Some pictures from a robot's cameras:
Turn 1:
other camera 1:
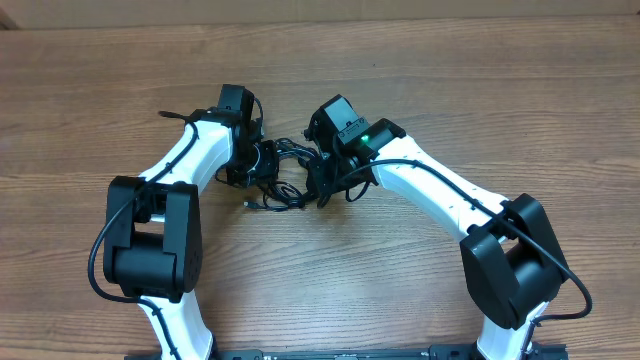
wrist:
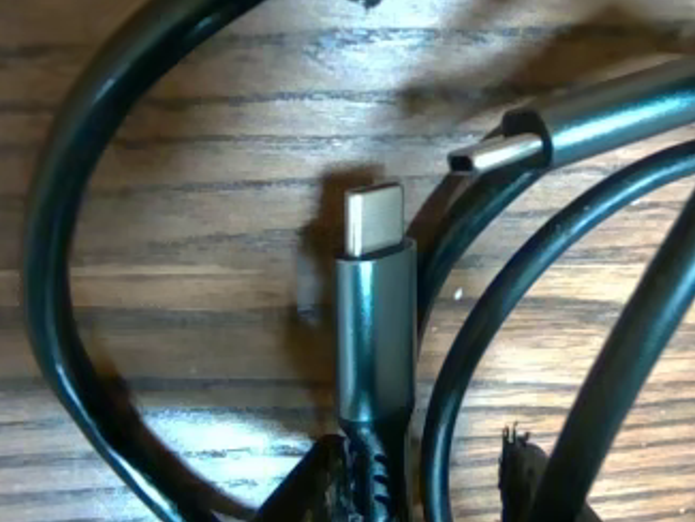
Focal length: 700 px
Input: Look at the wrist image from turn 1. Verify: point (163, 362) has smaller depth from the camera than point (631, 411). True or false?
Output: true
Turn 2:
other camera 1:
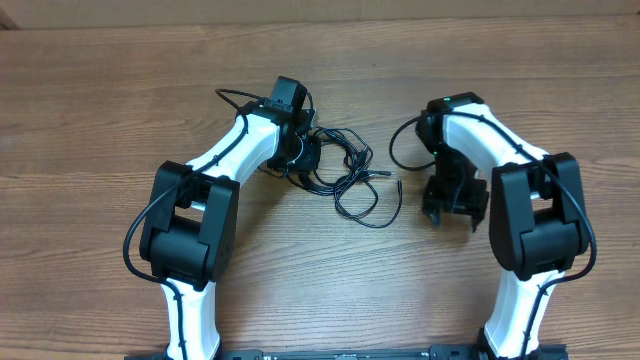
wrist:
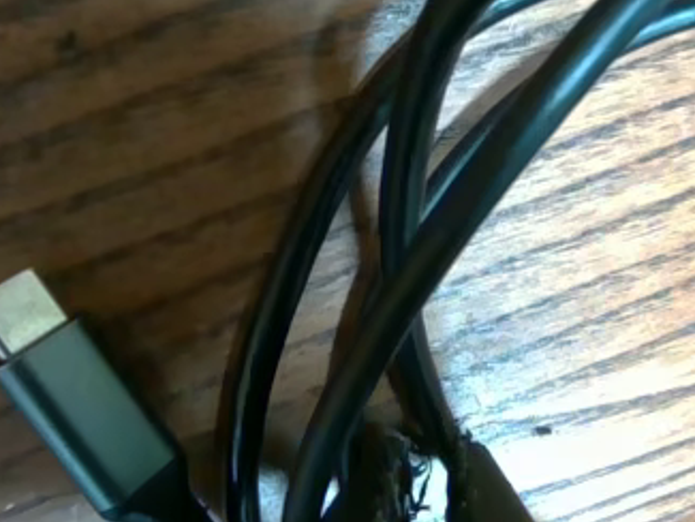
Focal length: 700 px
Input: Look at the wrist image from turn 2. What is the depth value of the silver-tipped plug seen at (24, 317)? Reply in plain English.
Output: The photo places the silver-tipped plug seen at (24, 317) at a depth of 8.3cm.
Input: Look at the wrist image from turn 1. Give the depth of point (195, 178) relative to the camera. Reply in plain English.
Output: From the look of it, point (195, 178) is 8.4cm from the camera.
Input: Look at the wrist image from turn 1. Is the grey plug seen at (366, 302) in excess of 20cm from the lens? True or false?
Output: false
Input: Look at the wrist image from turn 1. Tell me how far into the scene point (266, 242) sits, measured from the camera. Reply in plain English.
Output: Point (266, 242) is at a depth of 8.9cm.
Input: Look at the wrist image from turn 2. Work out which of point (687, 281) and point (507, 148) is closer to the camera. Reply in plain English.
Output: Out of point (687, 281) and point (507, 148), closest to the camera is point (507, 148).
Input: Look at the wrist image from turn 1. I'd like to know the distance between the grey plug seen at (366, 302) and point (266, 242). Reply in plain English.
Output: The 3D distance between the grey plug seen at (366, 302) and point (266, 242) comes to 1.5cm.
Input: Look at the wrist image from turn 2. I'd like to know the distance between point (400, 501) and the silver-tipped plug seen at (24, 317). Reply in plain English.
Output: Taking depth into account, point (400, 501) and the silver-tipped plug seen at (24, 317) are 4.9cm apart.
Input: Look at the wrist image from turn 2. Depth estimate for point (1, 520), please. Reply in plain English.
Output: Looking through the camera, point (1, 520) is about 9.4cm away.
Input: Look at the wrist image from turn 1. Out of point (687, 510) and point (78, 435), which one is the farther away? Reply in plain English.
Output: Of point (687, 510) and point (78, 435), the one sitting further away is point (687, 510).
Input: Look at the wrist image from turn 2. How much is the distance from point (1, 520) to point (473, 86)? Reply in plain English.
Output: The 3D distance between point (1, 520) and point (473, 86) comes to 8.0cm.
